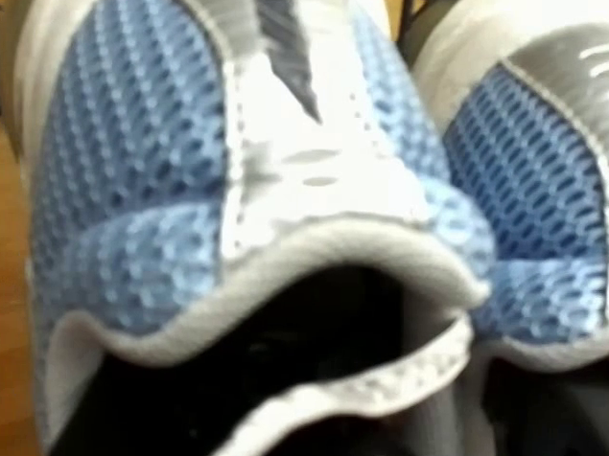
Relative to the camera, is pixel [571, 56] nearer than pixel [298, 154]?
no
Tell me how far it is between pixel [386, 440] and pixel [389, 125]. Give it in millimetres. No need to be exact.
45
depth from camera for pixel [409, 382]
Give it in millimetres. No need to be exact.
104
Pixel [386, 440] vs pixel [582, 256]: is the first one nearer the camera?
yes
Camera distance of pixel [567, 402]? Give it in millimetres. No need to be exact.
101
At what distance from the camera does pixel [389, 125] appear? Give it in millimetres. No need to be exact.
106
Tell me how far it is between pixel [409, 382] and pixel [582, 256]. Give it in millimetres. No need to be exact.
38
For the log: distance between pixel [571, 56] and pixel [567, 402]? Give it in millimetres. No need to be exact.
72
